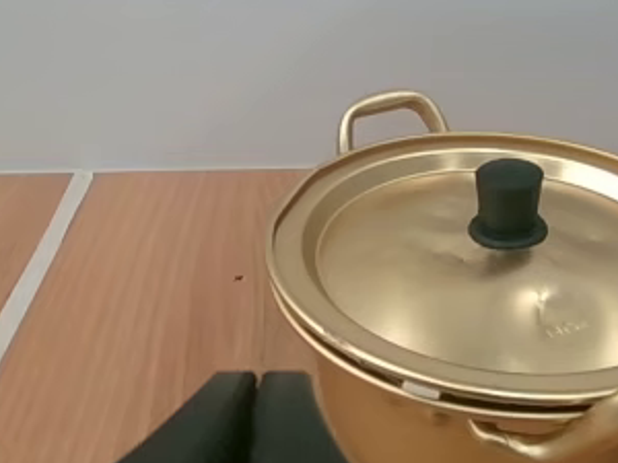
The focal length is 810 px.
Input: Width across the black knob, please. I need it in centimetres. Format: JSON
Output: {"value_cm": 2.0}
Input: Longest visible extent of the black knob in centimetres? Format: JSON
Output: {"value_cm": 3.1}
Input: depth of the black knob
I need it in centimetres. Format: JSON
Output: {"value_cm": 27.6}
